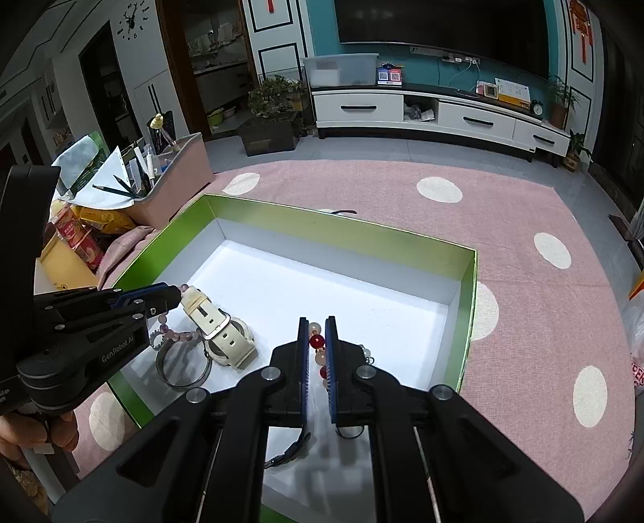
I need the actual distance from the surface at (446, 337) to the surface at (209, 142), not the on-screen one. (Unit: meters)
2.67 m
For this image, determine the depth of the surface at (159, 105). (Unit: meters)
1.83 m
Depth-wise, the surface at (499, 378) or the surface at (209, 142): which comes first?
the surface at (499, 378)
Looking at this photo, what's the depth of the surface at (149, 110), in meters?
1.89 m
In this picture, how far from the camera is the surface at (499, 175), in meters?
0.34 m
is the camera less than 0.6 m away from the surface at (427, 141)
no
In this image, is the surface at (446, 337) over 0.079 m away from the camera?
yes
